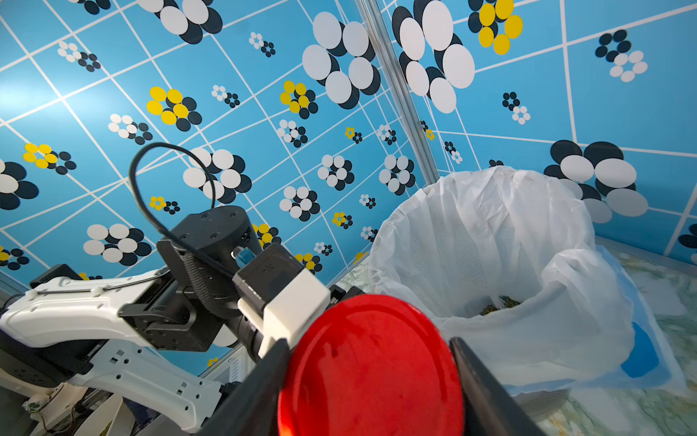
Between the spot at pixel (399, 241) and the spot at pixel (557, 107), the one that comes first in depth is the spot at pixel (399, 241).
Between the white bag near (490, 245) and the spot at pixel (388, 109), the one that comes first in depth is the white bag near (490, 245).
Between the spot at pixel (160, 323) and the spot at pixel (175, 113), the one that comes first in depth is the spot at pixel (160, 323).
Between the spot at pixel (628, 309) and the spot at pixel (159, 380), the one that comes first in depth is the spot at pixel (628, 309).
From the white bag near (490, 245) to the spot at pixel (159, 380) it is 57.3 centimetres.
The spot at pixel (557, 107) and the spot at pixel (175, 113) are 78.3 centimetres apart.
